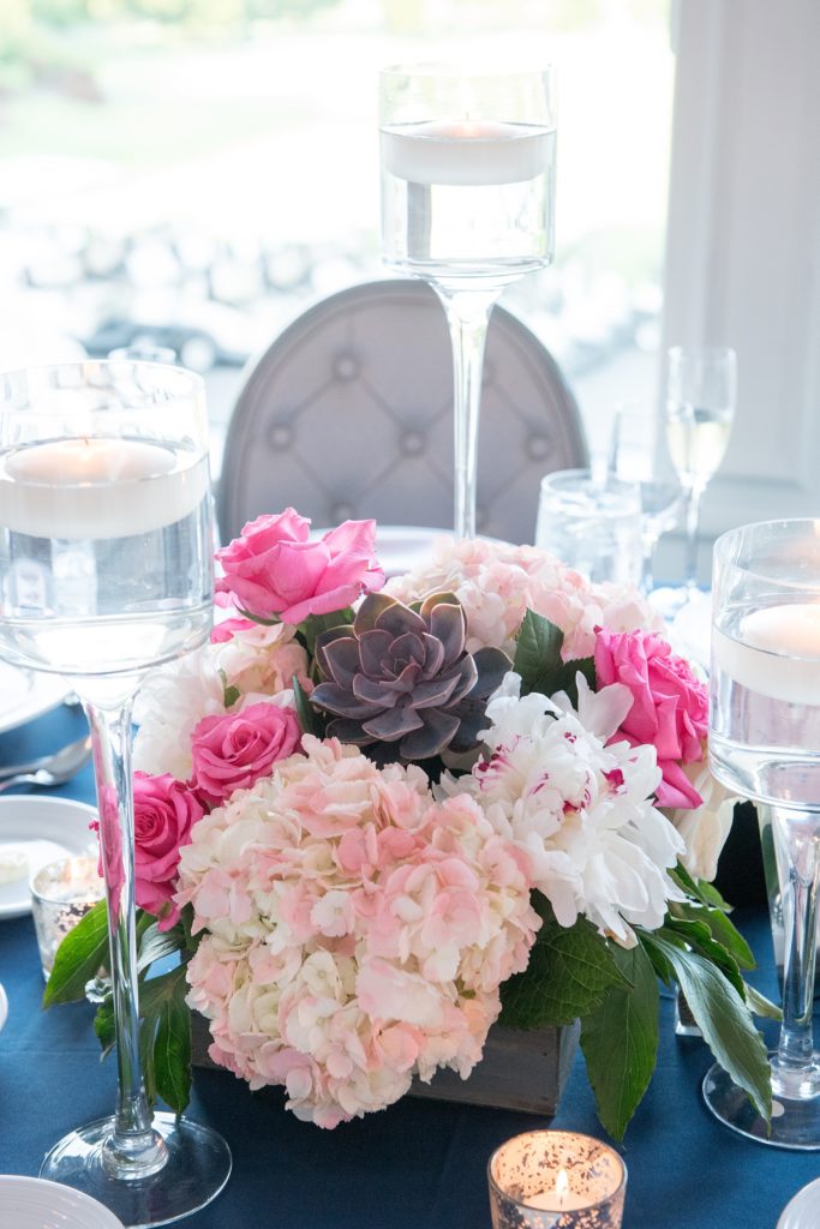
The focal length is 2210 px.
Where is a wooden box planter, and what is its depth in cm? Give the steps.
Location: (492, 1079)
Edges: (193, 1054), (566, 1075)
Size in the image = √((566 − 193)² + (1075 − 1054)²) = 374 px
Physical size ≈ 18.2 cm
Depth = focal length × physical size ÷ size in the image = 2210 × 18.2 ÷ 374 = 107.5 cm
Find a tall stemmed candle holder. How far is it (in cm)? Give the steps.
Location: (468, 209)
Edges: (461, 69), (468, 533)
Size in the image = √((468 − 461)² + (533 − 69)²) = 464 px
Physical size ≈ 26.4 cm
Depth = focal length × physical size ÷ size in the image = 2210 × 26.4 ÷ 464 = 125.7 cm
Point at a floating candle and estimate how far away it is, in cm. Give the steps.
Location: (466, 151)
Edges: (381, 151), (552, 151)
Size in the image = 552 − 381 = 171 px
Physical size ≈ 9.6 cm
Depth = focal length × physical size ÷ size in the image = 2210 × 9.6 ÷ 171 = 124.1 cm
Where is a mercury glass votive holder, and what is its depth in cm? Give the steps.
Location: (61, 901)
Edges: (43, 976), (79, 856)
Size in the image = √((79 − 43)² + (976 − 856)²) = 125 px
Physical size ≈ 6.7 cm
Depth = focal length × physical size ÷ size in the image = 2210 × 6.7 ÷ 125 = 118.5 cm
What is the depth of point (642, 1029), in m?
1.054
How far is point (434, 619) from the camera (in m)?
1.056
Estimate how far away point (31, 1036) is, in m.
1.151
